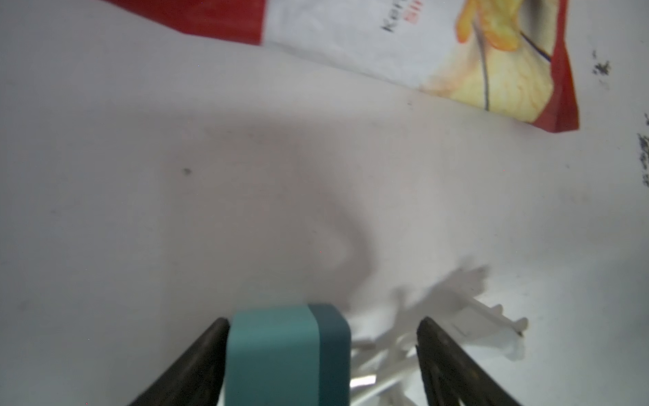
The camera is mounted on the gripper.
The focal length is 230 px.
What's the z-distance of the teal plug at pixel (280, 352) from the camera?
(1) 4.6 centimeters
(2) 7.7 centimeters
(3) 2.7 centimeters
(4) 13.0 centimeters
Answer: (2)
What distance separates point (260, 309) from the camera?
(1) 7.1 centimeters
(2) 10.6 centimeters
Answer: (2)
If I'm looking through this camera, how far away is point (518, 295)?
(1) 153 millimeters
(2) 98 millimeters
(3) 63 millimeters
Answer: (1)
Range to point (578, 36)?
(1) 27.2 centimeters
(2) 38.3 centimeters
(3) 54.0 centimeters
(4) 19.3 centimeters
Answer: (4)
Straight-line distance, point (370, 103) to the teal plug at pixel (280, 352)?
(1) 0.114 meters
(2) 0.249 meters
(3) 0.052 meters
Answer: (1)
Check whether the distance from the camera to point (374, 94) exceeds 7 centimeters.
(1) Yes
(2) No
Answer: (1)
